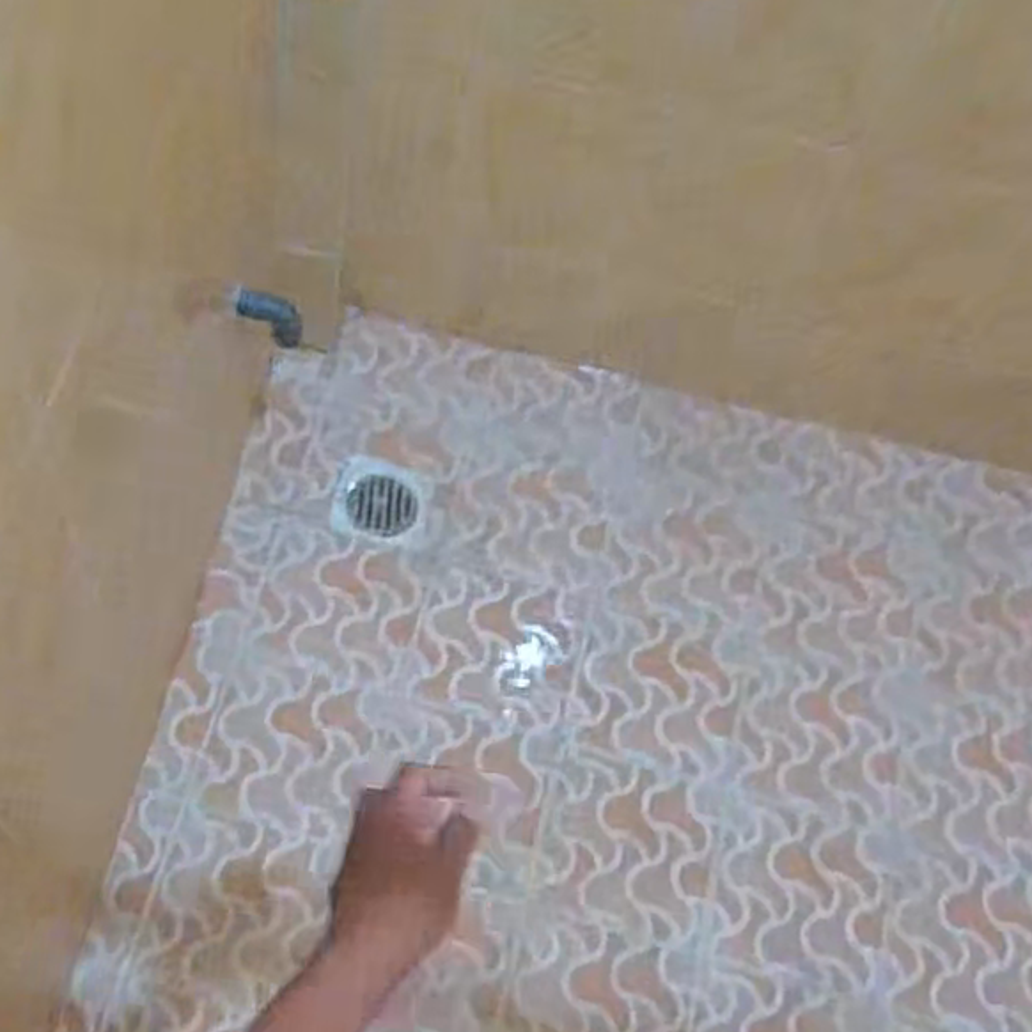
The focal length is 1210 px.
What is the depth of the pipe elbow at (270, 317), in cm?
125.2
